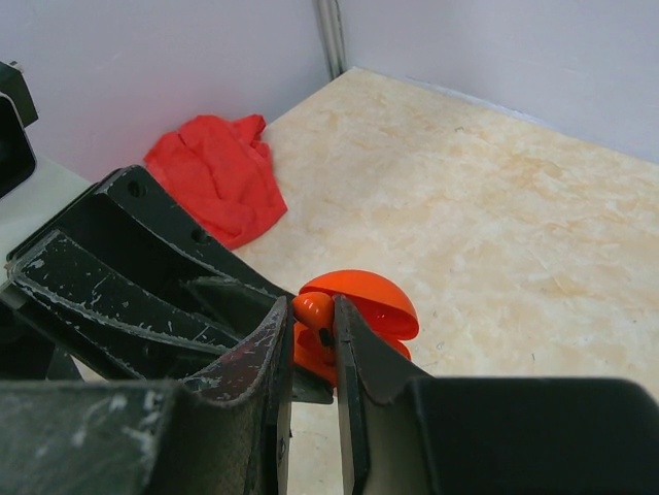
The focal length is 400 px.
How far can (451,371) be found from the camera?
16.08 inches

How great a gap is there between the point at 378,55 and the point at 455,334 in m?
0.587

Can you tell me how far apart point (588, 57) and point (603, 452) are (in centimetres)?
63.5

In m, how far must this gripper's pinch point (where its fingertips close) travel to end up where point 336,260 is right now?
0.378

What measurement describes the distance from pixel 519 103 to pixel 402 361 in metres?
0.661

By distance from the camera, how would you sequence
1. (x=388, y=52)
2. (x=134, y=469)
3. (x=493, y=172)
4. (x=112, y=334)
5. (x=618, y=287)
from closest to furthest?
(x=134, y=469) → (x=112, y=334) → (x=618, y=287) → (x=493, y=172) → (x=388, y=52)

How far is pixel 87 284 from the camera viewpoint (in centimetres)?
14.6

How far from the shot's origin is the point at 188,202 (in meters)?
0.584

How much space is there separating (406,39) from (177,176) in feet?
1.511

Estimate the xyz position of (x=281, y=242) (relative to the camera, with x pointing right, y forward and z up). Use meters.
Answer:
(-0.066, 0.562, 0.011)

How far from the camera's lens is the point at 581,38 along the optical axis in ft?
1.664

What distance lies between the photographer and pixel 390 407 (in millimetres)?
43

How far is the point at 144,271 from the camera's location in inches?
6.98

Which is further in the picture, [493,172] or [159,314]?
[493,172]

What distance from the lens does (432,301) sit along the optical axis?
462 mm

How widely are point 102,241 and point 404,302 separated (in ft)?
0.407

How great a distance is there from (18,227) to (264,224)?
0.429 meters

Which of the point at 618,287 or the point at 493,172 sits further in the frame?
the point at 493,172

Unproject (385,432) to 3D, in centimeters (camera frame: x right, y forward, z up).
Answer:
(0.7, 4.8, -2.2)

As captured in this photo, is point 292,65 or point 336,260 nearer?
point 336,260

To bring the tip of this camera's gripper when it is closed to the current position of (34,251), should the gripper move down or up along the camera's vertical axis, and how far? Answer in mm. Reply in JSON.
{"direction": "up", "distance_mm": 20}

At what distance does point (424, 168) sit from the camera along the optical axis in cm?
60.4

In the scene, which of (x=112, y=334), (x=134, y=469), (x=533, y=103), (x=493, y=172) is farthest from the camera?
(x=533, y=103)

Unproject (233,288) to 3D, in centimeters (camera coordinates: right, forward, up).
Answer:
(-4.1, 17.2, -1.6)

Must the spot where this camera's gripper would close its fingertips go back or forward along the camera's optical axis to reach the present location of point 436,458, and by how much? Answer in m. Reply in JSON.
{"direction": "back", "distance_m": 0.117}

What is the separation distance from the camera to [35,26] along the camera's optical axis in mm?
510

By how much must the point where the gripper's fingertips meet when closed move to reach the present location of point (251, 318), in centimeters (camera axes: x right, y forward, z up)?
(-3.2, 3.7, -1.1)
